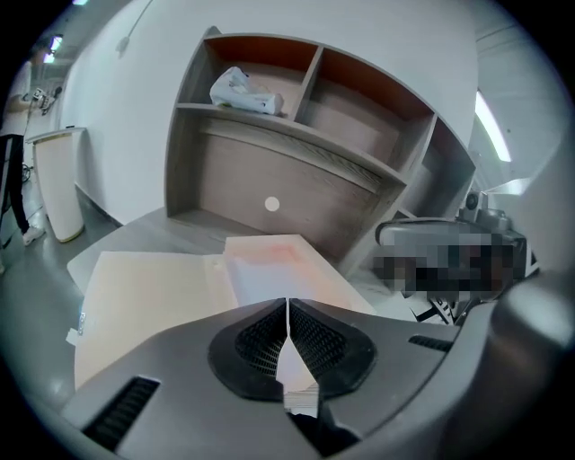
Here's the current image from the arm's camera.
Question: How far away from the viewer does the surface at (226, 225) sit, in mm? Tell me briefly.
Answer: Close to 449 mm.

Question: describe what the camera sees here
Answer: A wrist or gripper camera looks over dark gripper jaws at an open pale box on a desk with a grey wooden shelf unit behind it, in a white-walled room.

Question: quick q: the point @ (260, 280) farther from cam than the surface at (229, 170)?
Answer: no

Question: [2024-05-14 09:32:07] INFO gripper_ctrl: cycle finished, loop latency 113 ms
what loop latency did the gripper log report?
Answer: The log reported a loop latency of 113 ms.

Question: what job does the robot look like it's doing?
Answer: It seems to be handling an open, pale box on the desk, though the exact step isn't clear.

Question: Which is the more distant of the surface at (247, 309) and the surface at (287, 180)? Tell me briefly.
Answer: The surface at (287, 180) is the more distant one.

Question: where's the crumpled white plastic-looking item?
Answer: on the upper left shelf

